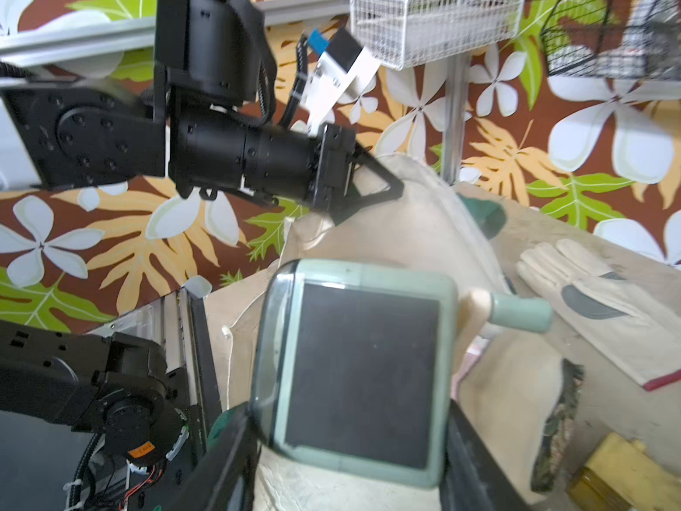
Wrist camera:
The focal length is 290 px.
**Guess how far the surface at <257, 168> is from the lens. (in mm) Just the number.**
237

**Of the surface at <70, 372> and the surface at <26, 278>, which sits deeper in the scene?**
surface at <26, 278>

**What is the distance between the camera and the surface at <15, 275>, in mm? Just the number.**
467

**Estimate the distance that separates the surface at <247, 267> and the surface at <550, 296>. (in mm) Just the number.**
581

**In terms of depth, which comes first from the camera: the surface at <316, 217> or the surface at <550, 296>?**
surface at <316, 217>

